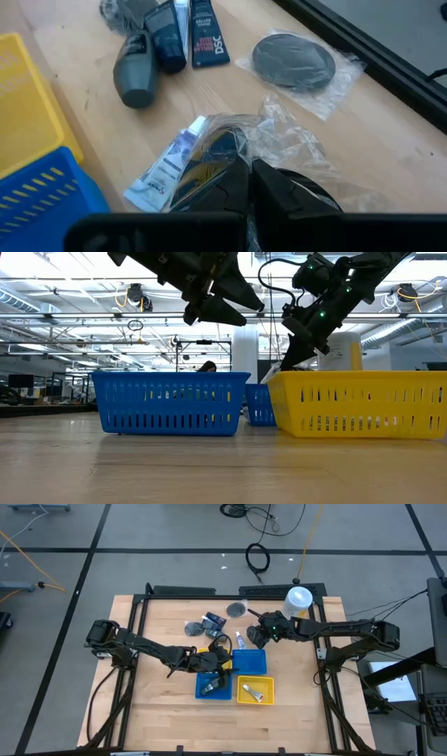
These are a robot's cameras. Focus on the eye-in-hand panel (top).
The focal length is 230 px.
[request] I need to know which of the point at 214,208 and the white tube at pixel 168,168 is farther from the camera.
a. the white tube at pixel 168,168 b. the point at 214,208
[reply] a. the white tube at pixel 168,168
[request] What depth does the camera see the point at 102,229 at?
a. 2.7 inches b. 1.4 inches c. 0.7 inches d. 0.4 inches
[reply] b. 1.4 inches
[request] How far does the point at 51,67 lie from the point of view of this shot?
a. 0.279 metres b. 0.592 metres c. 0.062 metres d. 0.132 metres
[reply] a. 0.279 metres
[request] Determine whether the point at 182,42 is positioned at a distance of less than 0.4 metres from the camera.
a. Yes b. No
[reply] a. Yes
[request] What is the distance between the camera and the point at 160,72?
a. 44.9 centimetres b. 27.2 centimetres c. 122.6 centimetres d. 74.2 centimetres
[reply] b. 27.2 centimetres
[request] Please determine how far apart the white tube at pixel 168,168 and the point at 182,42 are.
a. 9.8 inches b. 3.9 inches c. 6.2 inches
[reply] c. 6.2 inches
